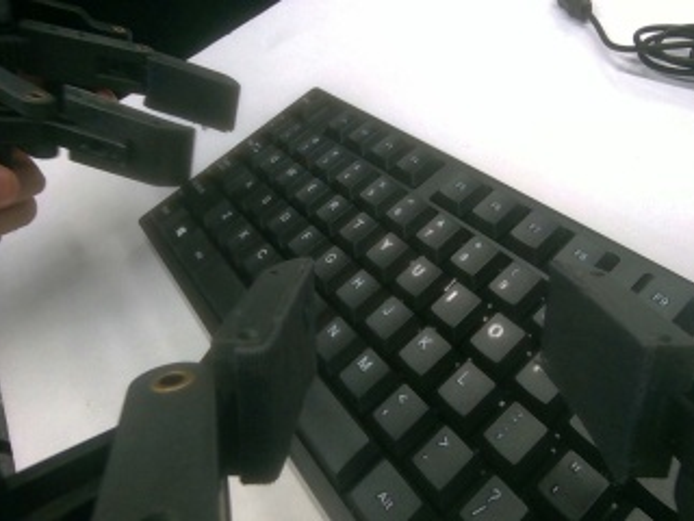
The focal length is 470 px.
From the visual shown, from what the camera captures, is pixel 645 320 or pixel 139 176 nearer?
pixel 645 320

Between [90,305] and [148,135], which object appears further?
[90,305]

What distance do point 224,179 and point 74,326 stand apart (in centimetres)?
10.6

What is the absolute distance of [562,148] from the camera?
0.215 m

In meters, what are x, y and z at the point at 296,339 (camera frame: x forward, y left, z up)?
(0.085, 0.009, -0.014)

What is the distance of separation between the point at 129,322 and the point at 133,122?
112mm

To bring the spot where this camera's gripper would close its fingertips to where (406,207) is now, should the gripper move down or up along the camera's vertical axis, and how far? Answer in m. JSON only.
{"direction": "up", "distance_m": 0.028}

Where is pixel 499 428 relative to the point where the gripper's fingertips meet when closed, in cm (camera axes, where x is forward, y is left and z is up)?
(1.8, -2.5, -4.1)

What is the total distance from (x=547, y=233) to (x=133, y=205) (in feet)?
0.808

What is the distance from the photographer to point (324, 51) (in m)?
0.352

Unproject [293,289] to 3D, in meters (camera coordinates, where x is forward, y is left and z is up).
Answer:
(0.088, 0.010, -0.005)

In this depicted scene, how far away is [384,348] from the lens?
0.161 metres

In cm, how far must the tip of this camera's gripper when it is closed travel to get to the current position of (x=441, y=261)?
6.7

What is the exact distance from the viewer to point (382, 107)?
0.282m

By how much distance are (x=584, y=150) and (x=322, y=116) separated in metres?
0.138

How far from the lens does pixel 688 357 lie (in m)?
0.063

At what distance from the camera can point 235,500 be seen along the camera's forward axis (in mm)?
166

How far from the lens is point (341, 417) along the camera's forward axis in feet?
0.493

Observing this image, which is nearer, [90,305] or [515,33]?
[90,305]

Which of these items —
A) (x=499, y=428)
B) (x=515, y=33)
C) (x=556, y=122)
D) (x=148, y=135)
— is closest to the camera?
(x=499, y=428)

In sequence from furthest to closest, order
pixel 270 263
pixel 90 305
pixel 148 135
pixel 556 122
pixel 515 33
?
1. pixel 515 33
2. pixel 90 305
3. pixel 556 122
4. pixel 270 263
5. pixel 148 135

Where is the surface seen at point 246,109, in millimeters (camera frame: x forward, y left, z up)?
(333, 69, 104)

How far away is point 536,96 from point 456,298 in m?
0.146

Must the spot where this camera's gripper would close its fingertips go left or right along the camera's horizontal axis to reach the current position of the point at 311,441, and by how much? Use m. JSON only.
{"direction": "left", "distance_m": 0.030}

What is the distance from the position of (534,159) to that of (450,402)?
13.3cm

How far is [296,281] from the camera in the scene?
0.298 feet

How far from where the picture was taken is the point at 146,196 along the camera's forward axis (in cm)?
30.2
